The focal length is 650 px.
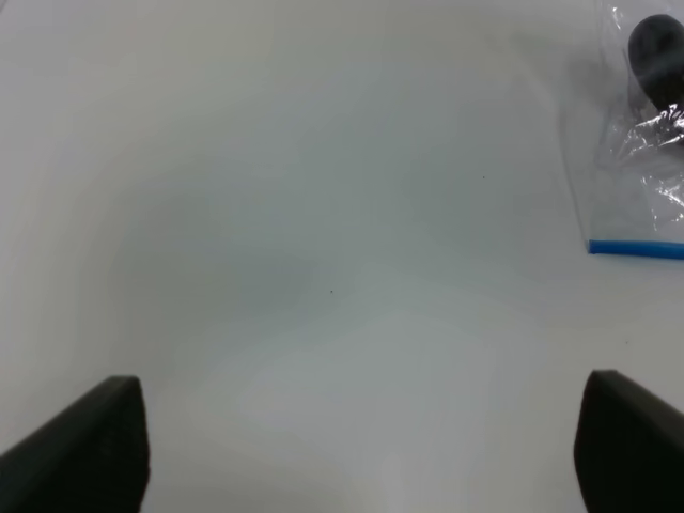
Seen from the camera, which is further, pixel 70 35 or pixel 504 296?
pixel 70 35

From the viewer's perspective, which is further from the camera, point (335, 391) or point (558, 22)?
point (558, 22)

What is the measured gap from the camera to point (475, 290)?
15.97 inches

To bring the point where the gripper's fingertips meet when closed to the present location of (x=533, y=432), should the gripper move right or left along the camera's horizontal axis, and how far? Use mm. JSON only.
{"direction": "right", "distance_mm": 97}

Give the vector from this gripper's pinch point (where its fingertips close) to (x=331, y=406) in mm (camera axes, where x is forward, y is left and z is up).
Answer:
(236, 12, -52)

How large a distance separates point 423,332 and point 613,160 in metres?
0.204

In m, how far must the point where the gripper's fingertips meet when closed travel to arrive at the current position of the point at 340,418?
0.239

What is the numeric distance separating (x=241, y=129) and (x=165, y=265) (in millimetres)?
129

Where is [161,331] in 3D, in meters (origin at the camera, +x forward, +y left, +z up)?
(0.384, 0.110, -0.043)

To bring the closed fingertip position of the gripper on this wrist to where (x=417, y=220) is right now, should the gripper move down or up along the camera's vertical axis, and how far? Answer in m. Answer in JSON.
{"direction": "up", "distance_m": 0.056}

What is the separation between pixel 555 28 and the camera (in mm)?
558

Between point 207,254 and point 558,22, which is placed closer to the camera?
point 207,254

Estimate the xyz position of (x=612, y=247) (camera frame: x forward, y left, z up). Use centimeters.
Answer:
(41.9, -17.0, 0.8)

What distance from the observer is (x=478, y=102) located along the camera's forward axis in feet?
1.660

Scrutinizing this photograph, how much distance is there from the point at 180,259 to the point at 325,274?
0.306ft

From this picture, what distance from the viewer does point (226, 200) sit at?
17.47 inches

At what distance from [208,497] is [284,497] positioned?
0.126ft

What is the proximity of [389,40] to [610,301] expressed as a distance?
0.930 ft

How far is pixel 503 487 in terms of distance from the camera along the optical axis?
336 millimetres

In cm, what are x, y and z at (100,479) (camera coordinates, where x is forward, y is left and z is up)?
(9.5, 3.6, -3.2)

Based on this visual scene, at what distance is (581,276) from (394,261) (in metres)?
0.118

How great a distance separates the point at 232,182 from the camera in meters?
0.453

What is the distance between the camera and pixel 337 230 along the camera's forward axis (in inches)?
16.98

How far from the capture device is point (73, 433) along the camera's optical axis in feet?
0.336

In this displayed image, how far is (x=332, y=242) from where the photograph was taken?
42.6 centimetres
